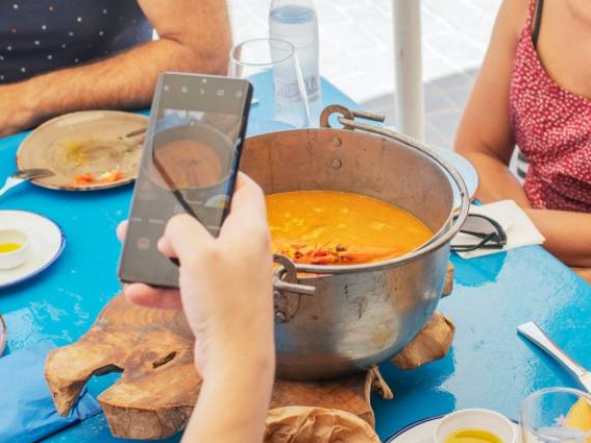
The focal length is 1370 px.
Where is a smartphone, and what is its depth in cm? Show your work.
Pixel: (185, 167)
Endpoints: (141, 281), (218, 77)
Apparent size = √((218 - 141)² + (281 - 77)²) = 218 px
True size ≈ 17.7 cm
Distance from the camera = focal length × true size / apparent size = 1370 × 17.7 / 218 = 111.2 cm
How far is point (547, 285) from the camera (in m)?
1.397
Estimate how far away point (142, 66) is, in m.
1.905
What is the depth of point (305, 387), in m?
1.245
